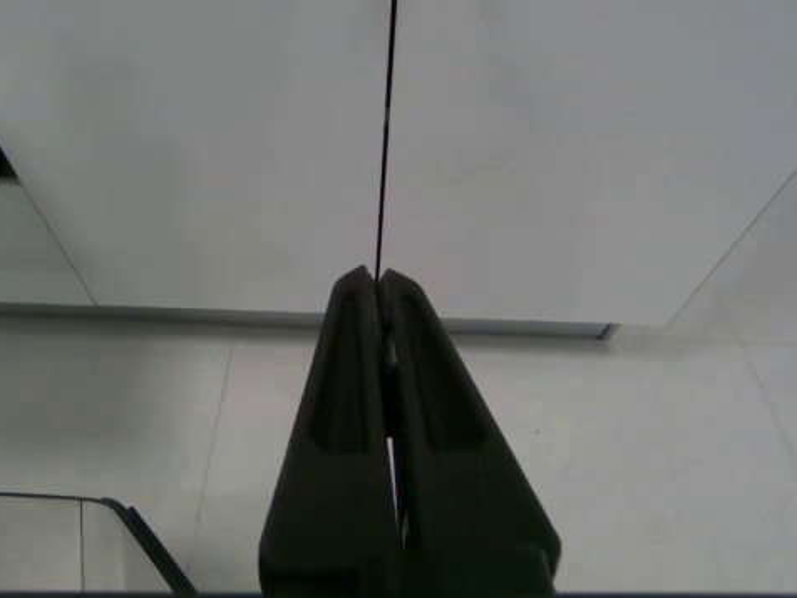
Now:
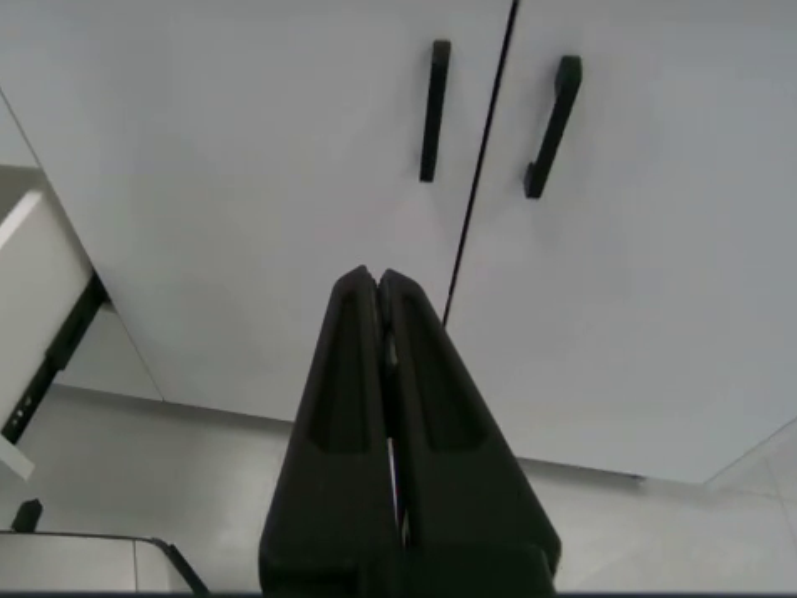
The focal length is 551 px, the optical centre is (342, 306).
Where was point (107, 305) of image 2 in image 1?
[10, 177]
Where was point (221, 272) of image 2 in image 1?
[128, 100]
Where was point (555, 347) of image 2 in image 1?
[502, 155]
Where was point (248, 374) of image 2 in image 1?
[180, 249]
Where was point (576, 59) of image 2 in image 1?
out of view
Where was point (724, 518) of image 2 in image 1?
[688, 366]
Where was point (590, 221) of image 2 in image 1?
out of view
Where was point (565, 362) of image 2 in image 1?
[515, 176]
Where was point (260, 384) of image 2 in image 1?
[195, 262]
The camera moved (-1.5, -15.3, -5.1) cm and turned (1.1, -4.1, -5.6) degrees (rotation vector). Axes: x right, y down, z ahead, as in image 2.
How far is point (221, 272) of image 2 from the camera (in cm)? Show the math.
In image 1: (128, 100)
Lens distortion: small
Without the rotation = (128, 100) rotated by (-1.1, 4.1, 5.6) degrees = (193, 99)
Disparity in y = 99 - 272 = -173 px
Pixels from centre = 99 - 306 = -207 px
Depth = (focal length · move down - pixels from centre · move ahead) / disparity = (551 · (-15.3) - (-207) · (-5.1)) / (-173) = (-8430.3 - 1055.7) / (-173) = -9486 / (-173) = 54.8 cm
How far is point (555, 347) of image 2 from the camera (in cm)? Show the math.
In image 1: (502, 155)
Lens distortion: small
Without the rotation = (502, 155) rotated by (-1.1, 4.1, 5.6) degrees = (559, 181)
Disparity in y = 181 - 347 = -166 px
Pixels from centre = 181 - 306 = -125 px
Depth = (focal length · move down - pixels from centre · move ahead) / disparity = (551 · (-15.3) - (-125) · (-5.1)) / (-166) = (-8430.3 - 637.5) / (-166) = -9067.8 / (-166) = 54.6 cm
